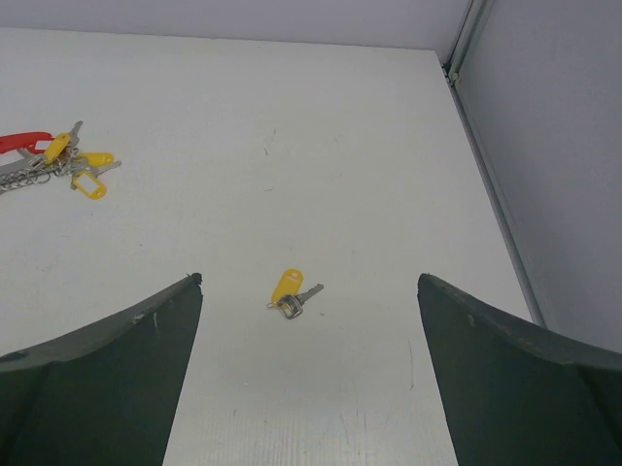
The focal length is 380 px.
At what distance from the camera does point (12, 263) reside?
39.0cm

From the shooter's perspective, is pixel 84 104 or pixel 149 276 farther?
pixel 84 104

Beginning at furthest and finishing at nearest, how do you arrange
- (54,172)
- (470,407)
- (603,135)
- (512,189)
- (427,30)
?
(427,30), (512,189), (54,172), (603,135), (470,407)

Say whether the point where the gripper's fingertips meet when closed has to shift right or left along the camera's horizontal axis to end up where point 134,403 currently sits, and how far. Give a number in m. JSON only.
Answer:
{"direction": "left", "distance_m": 0.043}

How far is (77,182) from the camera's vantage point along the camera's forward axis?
45.6cm

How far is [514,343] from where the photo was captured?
0.080 meters

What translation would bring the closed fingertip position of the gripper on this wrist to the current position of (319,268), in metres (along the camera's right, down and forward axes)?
(0.009, 0.015, 0.262)

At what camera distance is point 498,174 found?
1.841ft

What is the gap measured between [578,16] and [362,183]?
0.302 meters

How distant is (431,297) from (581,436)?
0.245 feet

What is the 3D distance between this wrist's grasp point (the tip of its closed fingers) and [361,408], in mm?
230

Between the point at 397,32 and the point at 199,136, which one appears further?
the point at 397,32

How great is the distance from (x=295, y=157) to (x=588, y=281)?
36.5cm

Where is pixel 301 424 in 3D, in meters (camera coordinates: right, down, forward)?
(-0.009, 0.160, 0.322)

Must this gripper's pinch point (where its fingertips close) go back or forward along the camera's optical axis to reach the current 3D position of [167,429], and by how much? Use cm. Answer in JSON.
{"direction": "back", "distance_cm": 3.5}

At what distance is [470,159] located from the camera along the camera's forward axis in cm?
52.5

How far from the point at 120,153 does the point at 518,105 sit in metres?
0.543

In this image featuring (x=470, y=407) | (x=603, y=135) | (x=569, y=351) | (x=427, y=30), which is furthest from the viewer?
(x=427, y=30)

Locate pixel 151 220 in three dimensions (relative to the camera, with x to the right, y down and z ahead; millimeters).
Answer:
(-184, -20, 433)

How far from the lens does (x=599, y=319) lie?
378 millimetres

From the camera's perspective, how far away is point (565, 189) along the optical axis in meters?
0.431

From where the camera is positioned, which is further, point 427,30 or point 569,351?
point 427,30

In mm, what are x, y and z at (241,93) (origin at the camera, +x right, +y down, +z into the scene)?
(-108, -222, 580)

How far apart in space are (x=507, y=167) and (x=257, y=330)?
424mm

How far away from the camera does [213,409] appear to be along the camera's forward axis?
0.324 m

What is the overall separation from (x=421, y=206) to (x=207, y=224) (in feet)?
0.851

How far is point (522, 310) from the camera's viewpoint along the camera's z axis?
39.5 centimetres
